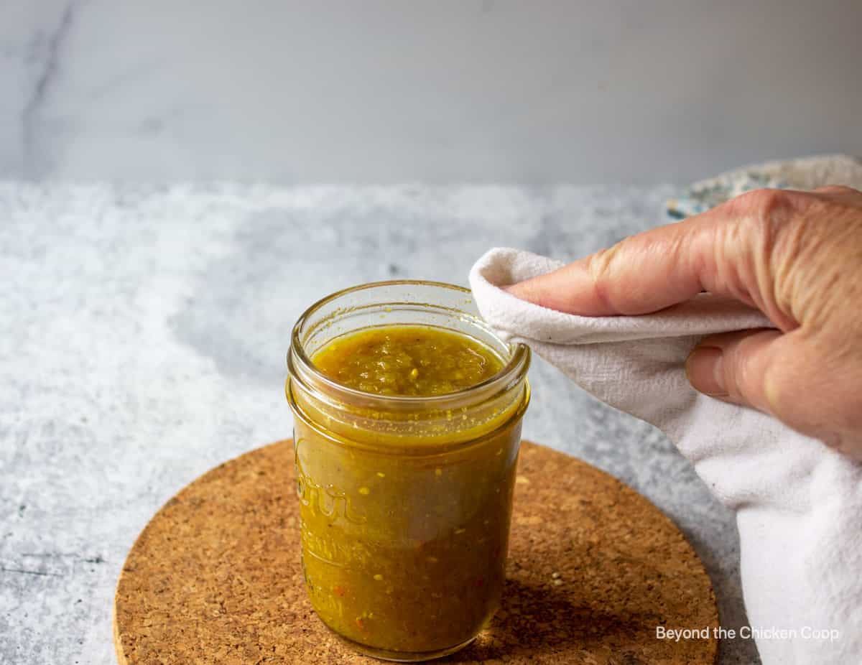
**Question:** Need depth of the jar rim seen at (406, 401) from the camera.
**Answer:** The jar rim seen at (406, 401) sits about 43.6 centimeters away.

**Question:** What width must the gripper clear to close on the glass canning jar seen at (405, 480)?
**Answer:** Close to 6.6 centimeters.

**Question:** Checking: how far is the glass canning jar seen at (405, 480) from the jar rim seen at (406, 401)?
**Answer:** About 2.5 centimeters apart.

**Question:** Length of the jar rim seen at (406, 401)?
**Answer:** My estimate is 6.9 centimeters.

